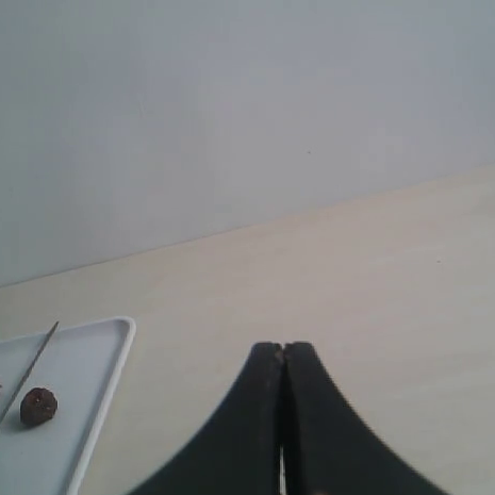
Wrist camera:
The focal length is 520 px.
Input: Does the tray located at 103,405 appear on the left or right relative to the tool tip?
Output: Left
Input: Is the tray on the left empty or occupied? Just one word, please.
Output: Occupied
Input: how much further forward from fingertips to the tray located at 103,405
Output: 250 millimeters
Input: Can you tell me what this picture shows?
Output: A dark gripper reaches over a mostly bare, pale wooden-looking surface by a plain wall, with a light tray at the left holding a dark brown, roundish lump and a thin stick-like object.
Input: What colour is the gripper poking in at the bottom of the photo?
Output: The gripper is black.
